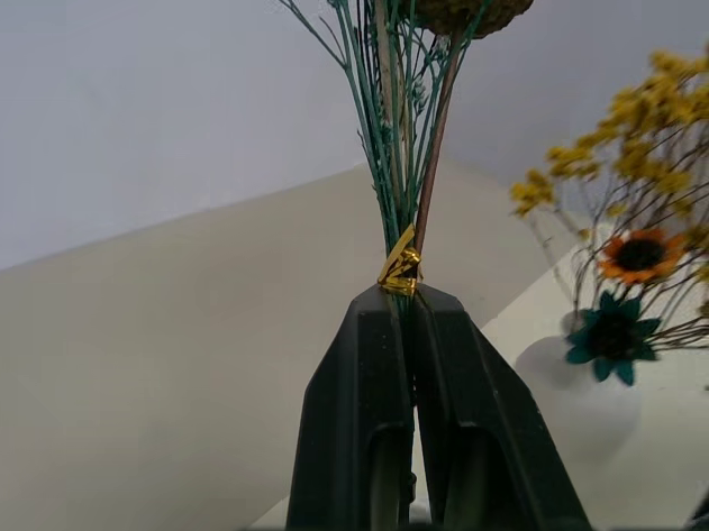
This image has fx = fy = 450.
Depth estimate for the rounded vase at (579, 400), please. ~247 millimetres
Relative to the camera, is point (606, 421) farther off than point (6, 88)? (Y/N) N
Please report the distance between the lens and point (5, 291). ~445 millimetres
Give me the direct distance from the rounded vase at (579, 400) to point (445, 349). ~217 millimetres
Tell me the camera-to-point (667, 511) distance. ~314 millimetres
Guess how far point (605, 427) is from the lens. ~252 millimetres
